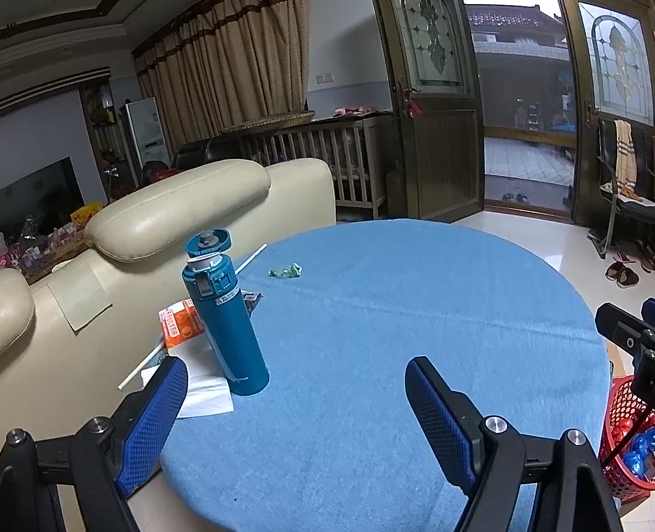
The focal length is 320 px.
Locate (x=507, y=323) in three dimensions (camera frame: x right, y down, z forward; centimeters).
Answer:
(31.7, 9.5, 48.3)

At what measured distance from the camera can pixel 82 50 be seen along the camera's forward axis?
2509 millimetres

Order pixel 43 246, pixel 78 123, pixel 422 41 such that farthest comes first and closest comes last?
pixel 78 123 → pixel 43 246 → pixel 422 41

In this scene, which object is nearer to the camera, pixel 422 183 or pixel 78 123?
pixel 422 183

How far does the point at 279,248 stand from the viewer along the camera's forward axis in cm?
86.5

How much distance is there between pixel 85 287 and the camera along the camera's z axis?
50.2 cm

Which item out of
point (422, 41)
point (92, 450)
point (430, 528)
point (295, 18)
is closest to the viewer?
point (92, 450)

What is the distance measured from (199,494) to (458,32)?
110.27 inches

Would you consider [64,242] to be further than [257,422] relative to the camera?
Yes

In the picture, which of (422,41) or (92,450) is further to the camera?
(422,41)

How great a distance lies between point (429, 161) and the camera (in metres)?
2.06

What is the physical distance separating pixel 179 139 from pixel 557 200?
452.2 cm

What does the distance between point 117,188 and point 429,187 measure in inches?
149.41

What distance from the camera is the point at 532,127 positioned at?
7.109 feet

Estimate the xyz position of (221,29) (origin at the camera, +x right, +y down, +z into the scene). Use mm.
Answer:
(-1090, -2674, 2656)

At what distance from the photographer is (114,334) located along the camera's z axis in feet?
1.80

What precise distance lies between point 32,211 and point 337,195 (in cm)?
347.0

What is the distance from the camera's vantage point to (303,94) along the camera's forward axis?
2.80 metres

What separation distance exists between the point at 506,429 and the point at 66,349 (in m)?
0.69

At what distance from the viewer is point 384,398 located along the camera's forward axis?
40.0 centimetres

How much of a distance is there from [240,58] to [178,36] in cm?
115.5

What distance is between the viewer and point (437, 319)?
1.736 feet

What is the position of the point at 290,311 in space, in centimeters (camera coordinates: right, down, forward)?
(-7.1, 8.8, 60.5)
